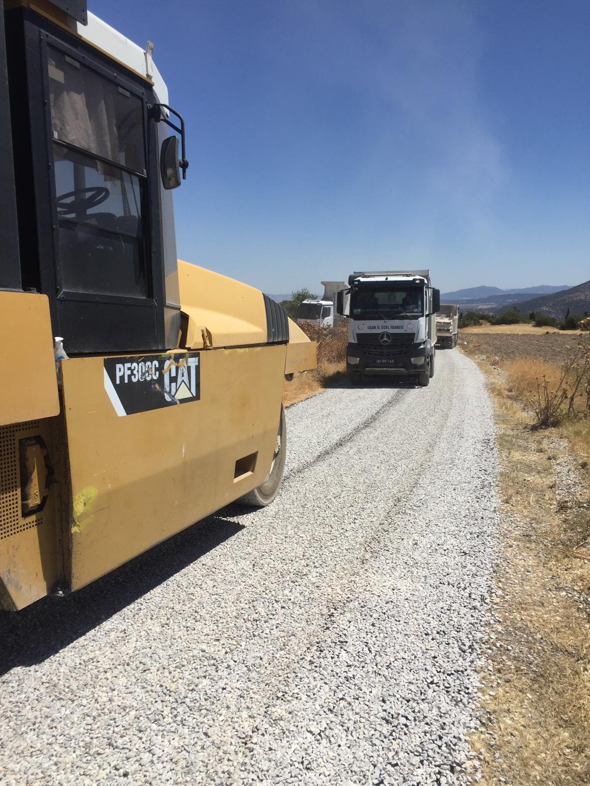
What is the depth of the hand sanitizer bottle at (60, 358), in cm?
231.8
